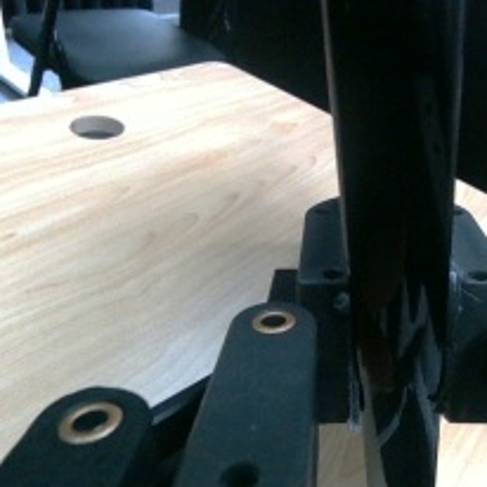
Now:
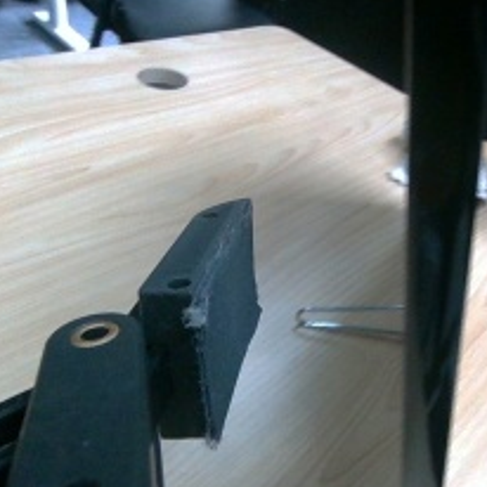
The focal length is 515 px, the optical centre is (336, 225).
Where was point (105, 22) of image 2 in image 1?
[44, 63]
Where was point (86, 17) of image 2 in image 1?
[27, 55]
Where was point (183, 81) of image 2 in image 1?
[119, 128]
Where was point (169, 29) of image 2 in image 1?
[112, 66]
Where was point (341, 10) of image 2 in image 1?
[289, 36]
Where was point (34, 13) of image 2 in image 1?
out of view
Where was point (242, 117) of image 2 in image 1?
[182, 162]
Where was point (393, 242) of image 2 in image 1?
hidden
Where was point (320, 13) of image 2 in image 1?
[268, 39]
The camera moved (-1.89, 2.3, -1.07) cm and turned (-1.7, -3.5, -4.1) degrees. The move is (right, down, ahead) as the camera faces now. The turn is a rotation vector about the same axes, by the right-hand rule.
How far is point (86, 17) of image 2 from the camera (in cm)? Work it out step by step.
In image 1: (27, 55)
Lens distortion: small
Corrected for the turn = (27, 55) rotated by (1.7, 3.5, 4.1) degrees = (78, 24)
Shift in x = 78 − 86 = -8 px, too small to triangulate
Estimated depth ≈ 188.3 cm
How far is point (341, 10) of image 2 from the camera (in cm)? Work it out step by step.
In image 1: (289, 36)
Lens distortion: small
Corrected for the turn = (289, 36) rotated by (1.7, 3.5, 4.1) degrees = (334, 17)
Shift in x = 334 − 341 = -7 px, too small to triangulate
Estimated depth ≈ 133.6 cm
